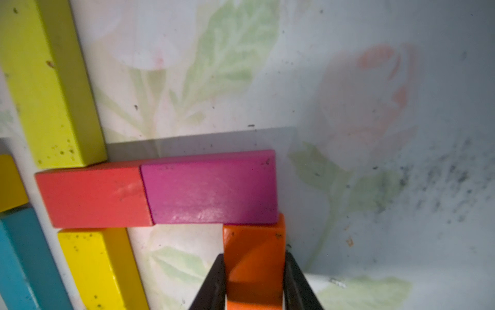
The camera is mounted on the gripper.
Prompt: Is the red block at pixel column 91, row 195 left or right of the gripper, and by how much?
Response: 0.076 meters to the left

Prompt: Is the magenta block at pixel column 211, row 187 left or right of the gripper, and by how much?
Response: 0.016 meters to the left

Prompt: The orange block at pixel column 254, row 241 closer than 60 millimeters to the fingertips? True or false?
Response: true

